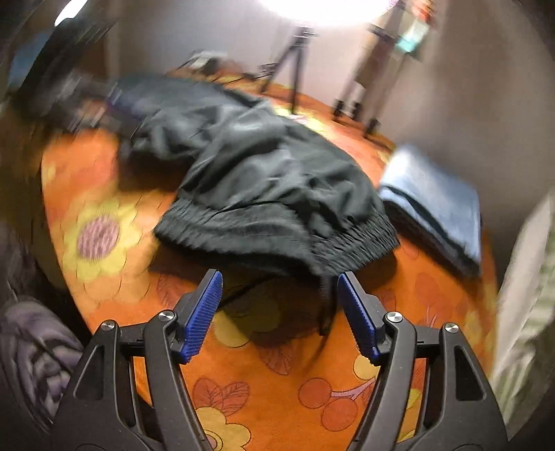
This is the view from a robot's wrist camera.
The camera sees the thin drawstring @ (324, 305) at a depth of 183 millimeters.
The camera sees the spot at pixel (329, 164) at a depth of 282 millimeters.
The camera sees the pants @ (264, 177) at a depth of 220 millimeters.
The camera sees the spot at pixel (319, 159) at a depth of 290 millimeters.
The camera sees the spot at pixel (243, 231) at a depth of 177 millimeters.
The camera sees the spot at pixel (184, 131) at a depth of 239 millimeters.
